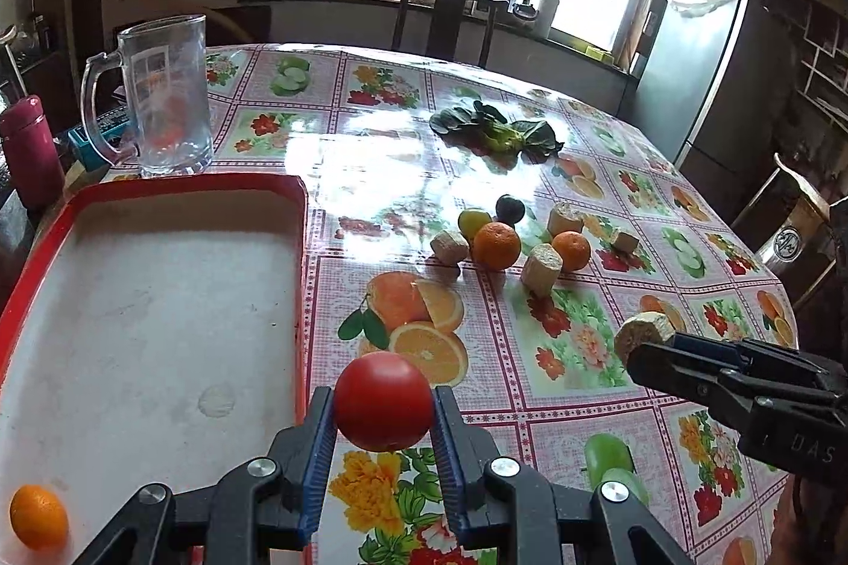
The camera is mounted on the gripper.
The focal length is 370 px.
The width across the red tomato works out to 3.0 cm.
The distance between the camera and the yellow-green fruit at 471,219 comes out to 28.3 cm.
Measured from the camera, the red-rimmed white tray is 18.3 cm away.
